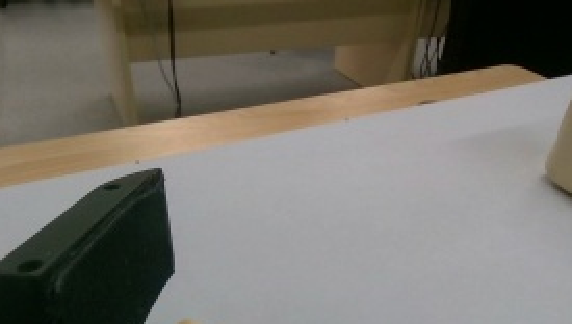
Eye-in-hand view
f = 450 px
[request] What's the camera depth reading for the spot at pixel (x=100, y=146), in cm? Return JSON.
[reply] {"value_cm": 42.9}
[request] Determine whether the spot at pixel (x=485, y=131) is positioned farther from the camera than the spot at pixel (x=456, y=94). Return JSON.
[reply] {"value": false}
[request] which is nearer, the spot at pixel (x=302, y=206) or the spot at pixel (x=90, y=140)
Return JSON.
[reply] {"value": "spot at pixel (x=302, y=206)"}
